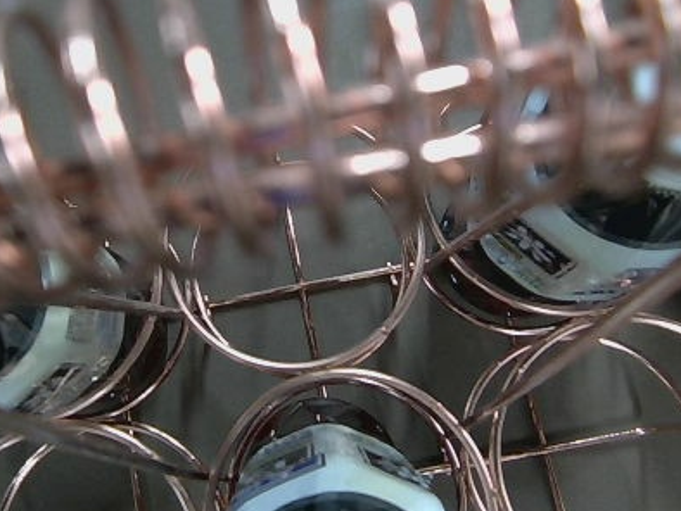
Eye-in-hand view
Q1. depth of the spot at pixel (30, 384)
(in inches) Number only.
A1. 8.1

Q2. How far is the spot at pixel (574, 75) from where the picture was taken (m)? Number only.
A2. 0.110

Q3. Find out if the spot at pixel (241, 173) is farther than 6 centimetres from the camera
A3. yes

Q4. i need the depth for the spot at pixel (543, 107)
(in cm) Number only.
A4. 21.1

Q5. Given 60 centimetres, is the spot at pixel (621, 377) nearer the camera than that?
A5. yes

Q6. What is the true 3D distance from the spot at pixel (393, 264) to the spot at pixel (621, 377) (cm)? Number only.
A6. 10.9

